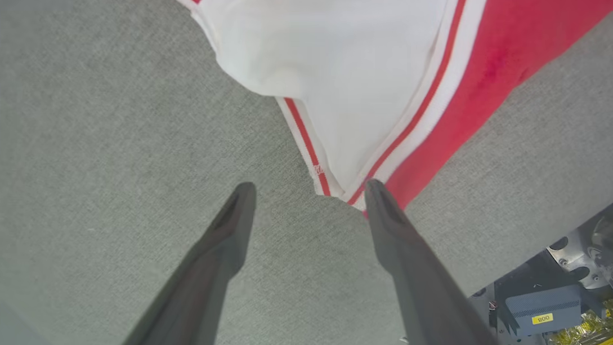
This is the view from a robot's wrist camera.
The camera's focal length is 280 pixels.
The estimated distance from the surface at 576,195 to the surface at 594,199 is 1.5 cm.
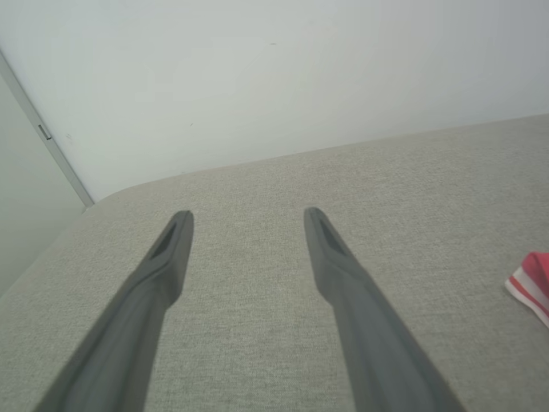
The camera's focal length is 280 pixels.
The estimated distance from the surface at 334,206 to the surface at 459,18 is 46.9 cm.
